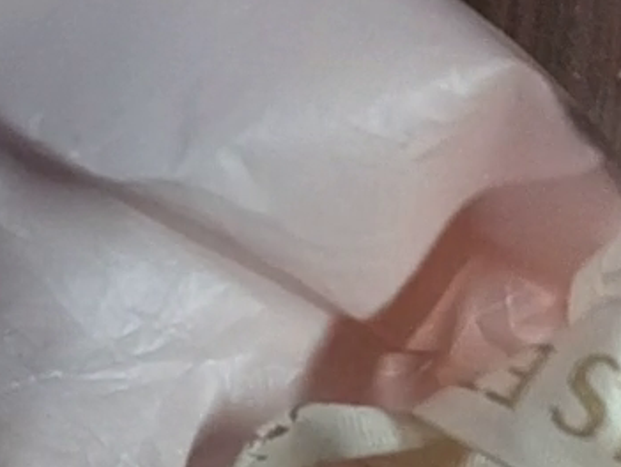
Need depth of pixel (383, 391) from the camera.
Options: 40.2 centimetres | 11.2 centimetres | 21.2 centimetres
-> 11.2 centimetres
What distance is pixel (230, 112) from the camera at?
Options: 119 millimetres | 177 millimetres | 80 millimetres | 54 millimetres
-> 80 millimetres
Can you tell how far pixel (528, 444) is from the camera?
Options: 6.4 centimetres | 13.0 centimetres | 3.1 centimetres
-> 6.4 centimetres
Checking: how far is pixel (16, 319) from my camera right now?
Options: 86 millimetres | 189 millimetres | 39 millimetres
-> 86 millimetres
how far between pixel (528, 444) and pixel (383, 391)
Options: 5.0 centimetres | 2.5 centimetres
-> 5.0 centimetres
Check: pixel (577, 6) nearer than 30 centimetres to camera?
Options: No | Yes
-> Yes
